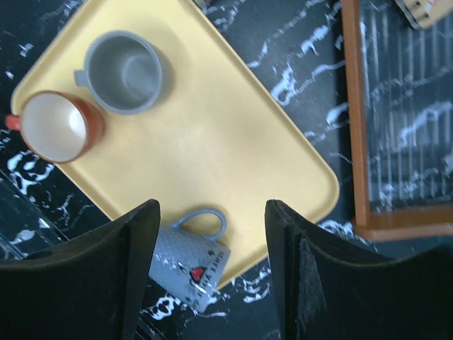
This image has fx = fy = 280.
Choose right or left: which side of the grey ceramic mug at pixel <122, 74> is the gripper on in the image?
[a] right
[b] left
[a] right
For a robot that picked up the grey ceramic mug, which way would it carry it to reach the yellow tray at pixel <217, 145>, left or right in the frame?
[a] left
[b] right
[b] right
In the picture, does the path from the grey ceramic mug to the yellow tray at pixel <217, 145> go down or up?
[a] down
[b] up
[a] down
